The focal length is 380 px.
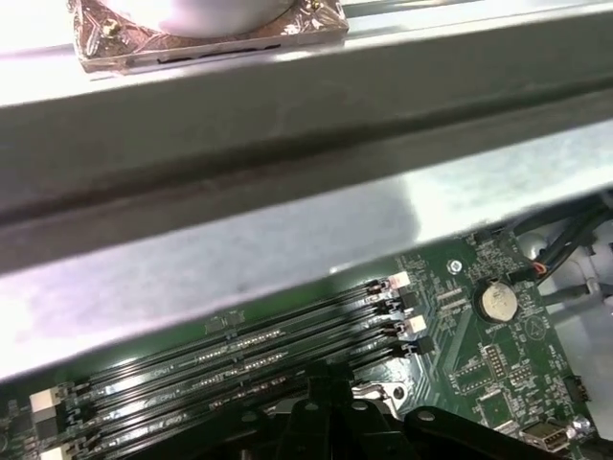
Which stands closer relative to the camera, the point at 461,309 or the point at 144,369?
the point at 144,369

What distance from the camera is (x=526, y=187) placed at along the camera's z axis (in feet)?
0.12

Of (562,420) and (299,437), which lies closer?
(299,437)

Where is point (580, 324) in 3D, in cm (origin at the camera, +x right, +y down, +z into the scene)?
(16.3, 5.3, 22.3)

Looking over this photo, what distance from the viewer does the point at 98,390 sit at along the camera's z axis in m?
0.15

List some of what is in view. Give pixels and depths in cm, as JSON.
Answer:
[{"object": "metal case wall", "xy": [287, 201], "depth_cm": 3.1}, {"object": "coin battery", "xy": [496, 301], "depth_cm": 19.3}]

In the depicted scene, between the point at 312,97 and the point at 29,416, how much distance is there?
183 mm

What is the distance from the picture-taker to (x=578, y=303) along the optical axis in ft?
0.74

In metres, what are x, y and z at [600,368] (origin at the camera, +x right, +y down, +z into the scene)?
(0.171, 0.078, 0.218)

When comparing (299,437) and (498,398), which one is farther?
(498,398)

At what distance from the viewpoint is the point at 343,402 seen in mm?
116

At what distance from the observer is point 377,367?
17.9cm

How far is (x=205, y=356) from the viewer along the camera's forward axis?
0.17 meters

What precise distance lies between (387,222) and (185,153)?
1.7 cm

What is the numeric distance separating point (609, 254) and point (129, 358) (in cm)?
27.2

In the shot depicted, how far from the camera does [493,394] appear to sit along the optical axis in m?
0.19

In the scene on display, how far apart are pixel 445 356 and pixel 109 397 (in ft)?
0.51

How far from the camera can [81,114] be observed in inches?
1.11
